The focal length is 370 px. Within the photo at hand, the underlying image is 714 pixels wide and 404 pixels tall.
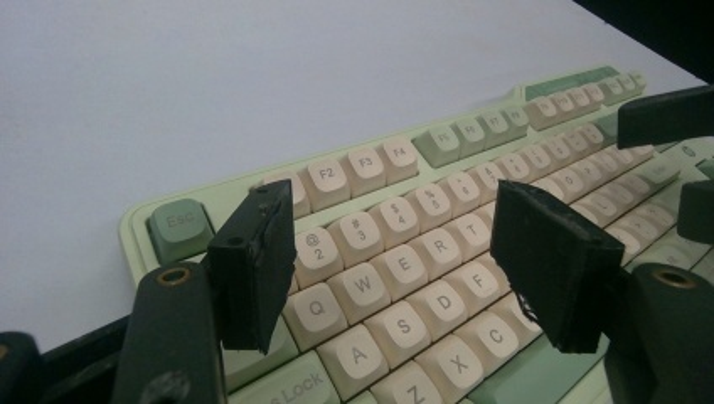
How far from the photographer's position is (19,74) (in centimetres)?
19.7

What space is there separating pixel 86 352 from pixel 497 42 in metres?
0.389

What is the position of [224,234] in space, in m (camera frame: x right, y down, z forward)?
(-0.026, 0.007, 0.073)

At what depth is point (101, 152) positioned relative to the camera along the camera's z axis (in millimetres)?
177

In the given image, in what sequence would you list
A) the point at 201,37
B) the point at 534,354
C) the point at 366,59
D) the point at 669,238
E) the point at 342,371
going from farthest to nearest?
the point at 366,59, the point at 201,37, the point at 669,238, the point at 534,354, the point at 342,371

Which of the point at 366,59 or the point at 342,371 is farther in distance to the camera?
the point at 366,59

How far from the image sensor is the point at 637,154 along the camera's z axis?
0.220 meters

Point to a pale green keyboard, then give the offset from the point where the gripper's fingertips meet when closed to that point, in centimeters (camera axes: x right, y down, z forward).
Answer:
[421,253], offset (1.6, 1.8, 3.2)

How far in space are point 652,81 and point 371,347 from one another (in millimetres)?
441

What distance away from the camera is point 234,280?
0.230 feet

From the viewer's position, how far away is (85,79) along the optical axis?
20.5 cm

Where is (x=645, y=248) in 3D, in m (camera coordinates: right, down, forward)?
(0.142, 0.023, 0.178)

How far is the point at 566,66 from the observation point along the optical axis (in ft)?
1.162

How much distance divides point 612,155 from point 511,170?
8.4 centimetres

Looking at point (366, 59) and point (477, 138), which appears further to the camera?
point (366, 59)

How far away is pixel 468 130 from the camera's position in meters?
0.186

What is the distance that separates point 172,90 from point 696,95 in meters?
0.271

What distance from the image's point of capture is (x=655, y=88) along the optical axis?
14.61 inches
